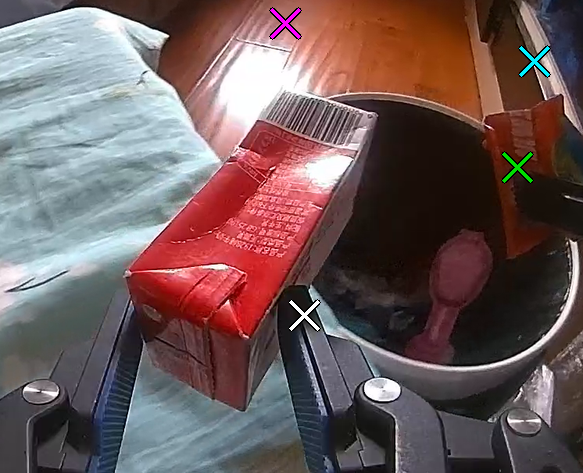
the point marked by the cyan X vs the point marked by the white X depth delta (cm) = 68
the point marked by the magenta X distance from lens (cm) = 128
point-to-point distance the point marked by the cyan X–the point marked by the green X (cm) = 77
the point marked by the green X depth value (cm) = 17
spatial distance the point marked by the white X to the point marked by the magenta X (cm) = 133
